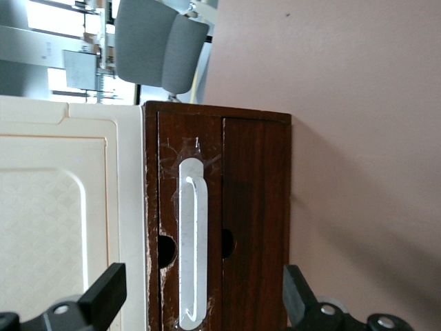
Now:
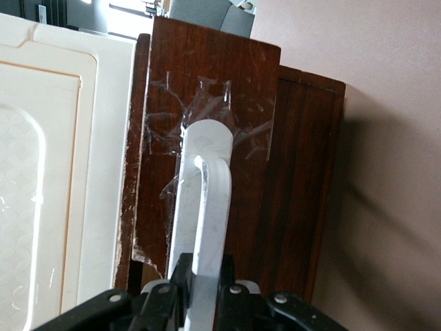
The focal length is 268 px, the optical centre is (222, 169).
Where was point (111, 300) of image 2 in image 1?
on the gripper
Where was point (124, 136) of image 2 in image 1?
[142, 177]
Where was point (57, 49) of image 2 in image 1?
[86, 120]
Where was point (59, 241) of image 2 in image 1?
[103, 263]
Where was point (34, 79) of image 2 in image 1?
[71, 145]
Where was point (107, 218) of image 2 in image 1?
[136, 240]
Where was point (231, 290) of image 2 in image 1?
on the gripper
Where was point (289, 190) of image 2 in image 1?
[262, 197]
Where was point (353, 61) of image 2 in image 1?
[295, 100]
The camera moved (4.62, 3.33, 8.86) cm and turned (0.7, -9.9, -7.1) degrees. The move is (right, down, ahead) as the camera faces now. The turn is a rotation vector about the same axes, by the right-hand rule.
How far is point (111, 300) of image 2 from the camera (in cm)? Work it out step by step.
In image 1: it moves with the camera, so can't triangulate
Estimated depth ≈ 10.4 cm
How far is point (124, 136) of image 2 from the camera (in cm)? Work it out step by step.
In image 1: (142, 177)
Lens distortion: small
Corrected for the turn = (142, 177) rotated by (-0.7, 9.9, 7.1) degrees = (190, 173)
Parallax in x = 190 - 124 = 66 px
Pixels from centre = 190 - 222 = -32 px
Depth = (focal length × move right - pixels from centre × move ahead) / parallax = (268 × 4.62 - (-32) × 8.86) / 66 = (1238.16 - (-283.52)) / 66 = 1521.68 / 66 = 23.1 cm
